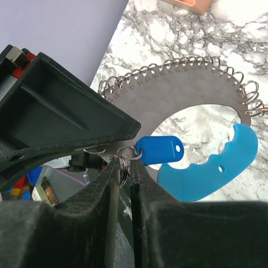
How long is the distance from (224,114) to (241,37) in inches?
5.97

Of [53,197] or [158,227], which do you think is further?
[53,197]

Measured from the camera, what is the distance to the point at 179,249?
0.030m

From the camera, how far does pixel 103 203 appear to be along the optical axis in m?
0.076

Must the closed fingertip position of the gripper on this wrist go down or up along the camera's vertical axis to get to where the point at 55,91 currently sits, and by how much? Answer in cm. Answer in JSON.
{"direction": "up", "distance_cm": 4.7}

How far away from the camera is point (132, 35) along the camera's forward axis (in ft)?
2.160

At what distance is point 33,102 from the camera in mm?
146

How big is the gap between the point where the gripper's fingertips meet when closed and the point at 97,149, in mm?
33

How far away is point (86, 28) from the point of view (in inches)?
28.14

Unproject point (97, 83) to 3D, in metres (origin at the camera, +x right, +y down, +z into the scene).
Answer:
(-0.125, -0.176, 0.767)

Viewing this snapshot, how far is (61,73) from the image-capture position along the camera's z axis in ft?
0.458

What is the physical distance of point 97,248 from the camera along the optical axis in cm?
6.0

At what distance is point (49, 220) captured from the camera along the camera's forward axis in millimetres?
33

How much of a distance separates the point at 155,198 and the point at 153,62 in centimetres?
54.7

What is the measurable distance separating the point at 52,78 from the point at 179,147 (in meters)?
0.105

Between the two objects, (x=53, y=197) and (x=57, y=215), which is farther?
(x=53, y=197)

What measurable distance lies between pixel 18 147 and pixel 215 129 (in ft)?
1.254

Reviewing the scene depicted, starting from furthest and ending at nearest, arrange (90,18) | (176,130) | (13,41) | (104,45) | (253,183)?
(104,45)
(90,18)
(13,41)
(176,130)
(253,183)

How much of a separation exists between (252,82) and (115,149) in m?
0.334

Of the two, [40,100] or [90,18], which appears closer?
[40,100]

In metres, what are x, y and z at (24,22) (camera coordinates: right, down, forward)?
(-0.310, -0.317, 0.620)

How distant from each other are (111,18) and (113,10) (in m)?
0.022

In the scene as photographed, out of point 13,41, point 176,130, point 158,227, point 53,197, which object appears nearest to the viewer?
point 158,227

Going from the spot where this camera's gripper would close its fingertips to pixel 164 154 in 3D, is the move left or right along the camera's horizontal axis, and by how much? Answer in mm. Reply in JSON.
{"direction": "right", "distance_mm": 28}

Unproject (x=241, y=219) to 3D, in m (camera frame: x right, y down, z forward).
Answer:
(0.016, 0.013, 0.032)

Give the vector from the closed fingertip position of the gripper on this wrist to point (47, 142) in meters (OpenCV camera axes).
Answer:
(-0.051, -0.013, -0.006)

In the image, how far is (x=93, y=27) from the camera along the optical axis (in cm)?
72.2
